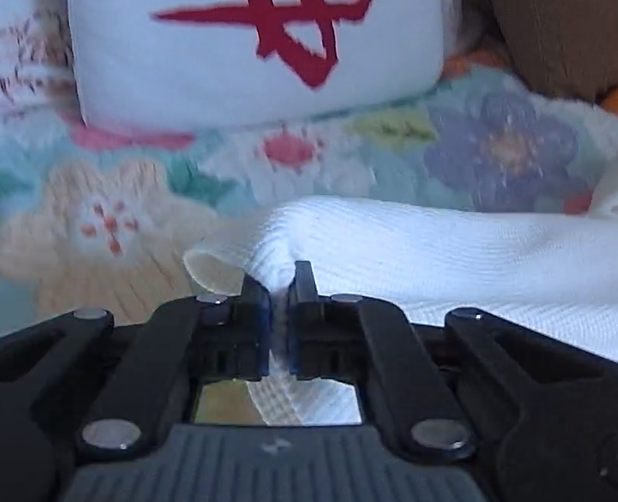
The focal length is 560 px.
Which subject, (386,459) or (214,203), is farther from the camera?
(214,203)

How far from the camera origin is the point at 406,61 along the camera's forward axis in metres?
0.46

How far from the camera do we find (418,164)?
421mm

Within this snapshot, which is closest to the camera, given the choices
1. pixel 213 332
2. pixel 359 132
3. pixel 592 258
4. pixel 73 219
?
pixel 213 332

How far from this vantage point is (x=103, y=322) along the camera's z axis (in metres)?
0.09

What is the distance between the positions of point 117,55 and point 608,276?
1.253ft

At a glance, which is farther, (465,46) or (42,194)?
(465,46)

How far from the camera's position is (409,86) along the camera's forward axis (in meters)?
0.48

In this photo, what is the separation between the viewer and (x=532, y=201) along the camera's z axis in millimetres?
395

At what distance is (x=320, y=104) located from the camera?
456mm

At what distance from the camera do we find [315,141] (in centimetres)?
44.6

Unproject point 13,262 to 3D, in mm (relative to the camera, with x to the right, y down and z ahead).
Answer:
(-191, 14, 330)

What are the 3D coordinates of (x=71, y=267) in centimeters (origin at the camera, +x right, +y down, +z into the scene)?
(-14.9, 1.4, 33.2)

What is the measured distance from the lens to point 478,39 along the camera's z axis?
22.25 inches

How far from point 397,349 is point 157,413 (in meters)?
0.04

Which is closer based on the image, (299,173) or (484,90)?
(299,173)

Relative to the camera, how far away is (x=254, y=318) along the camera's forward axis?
0.357 ft

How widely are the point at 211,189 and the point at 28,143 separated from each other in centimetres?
17.0

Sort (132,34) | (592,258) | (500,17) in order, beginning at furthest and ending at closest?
(500,17) > (132,34) > (592,258)

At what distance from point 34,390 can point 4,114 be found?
18.81 inches

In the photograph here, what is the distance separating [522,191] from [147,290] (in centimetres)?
27.6

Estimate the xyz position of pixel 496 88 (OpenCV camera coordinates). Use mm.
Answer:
(183, -151, 503)

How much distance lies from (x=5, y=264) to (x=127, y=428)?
31.6 cm
